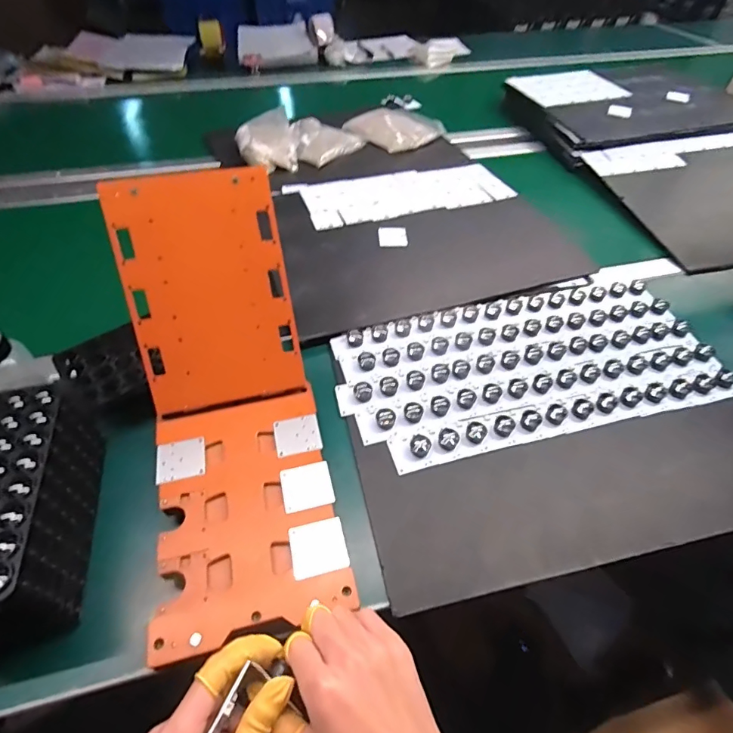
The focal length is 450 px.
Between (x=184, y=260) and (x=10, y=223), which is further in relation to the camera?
(x=10, y=223)

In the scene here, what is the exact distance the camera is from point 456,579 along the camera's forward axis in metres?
0.413

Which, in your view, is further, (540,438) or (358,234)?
(358,234)

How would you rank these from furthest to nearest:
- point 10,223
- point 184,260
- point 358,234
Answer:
point 10,223
point 358,234
point 184,260

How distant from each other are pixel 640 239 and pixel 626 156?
0.801 feet

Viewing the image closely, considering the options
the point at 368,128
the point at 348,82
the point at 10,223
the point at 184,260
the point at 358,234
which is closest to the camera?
the point at 184,260

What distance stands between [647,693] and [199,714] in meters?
0.880

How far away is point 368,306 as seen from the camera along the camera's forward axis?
0.633 m

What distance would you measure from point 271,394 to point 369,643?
27.7 cm

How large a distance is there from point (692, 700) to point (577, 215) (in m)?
0.872

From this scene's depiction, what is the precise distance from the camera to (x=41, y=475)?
1.203 feet

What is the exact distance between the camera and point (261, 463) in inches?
17.94

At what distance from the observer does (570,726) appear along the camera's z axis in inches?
30.27

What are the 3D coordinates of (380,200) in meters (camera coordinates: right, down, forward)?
(0.025, -0.299, 0.804)

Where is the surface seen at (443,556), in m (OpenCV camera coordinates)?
(0.073, 0.182, 0.427)

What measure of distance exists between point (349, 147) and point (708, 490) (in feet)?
2.767

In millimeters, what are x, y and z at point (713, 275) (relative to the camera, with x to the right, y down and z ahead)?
(543, -142, 697)

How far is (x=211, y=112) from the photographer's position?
4.213ft

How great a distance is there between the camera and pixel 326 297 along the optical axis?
0.620m

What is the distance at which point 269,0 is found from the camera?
2052 millimetres

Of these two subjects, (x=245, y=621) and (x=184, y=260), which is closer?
(x=245, y=621)

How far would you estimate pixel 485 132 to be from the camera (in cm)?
102.5

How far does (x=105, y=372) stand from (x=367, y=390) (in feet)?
0.953
